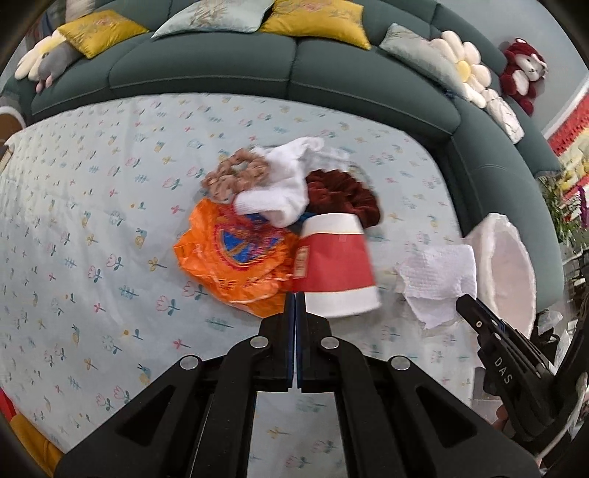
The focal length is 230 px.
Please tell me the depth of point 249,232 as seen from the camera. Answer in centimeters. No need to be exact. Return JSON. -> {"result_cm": 21}
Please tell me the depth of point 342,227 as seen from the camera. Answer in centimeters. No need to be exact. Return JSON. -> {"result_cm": 19}
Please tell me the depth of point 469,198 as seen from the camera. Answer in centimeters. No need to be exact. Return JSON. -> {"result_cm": 61}
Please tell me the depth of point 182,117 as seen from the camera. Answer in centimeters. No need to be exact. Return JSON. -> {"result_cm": 27}
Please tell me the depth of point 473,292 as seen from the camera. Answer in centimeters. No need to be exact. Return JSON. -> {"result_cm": 16}
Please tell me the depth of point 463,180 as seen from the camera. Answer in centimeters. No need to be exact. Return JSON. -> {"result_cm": 64}
